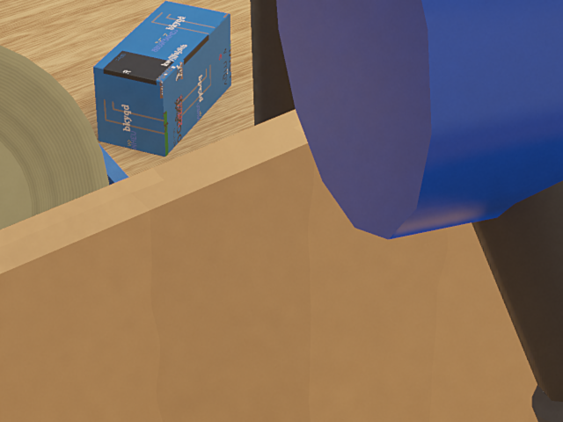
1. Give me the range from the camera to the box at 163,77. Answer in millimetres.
Approximately 1254 mm
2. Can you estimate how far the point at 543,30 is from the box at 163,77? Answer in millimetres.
Approximately 1024 mm
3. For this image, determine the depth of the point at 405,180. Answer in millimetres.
Approximately 257 mm
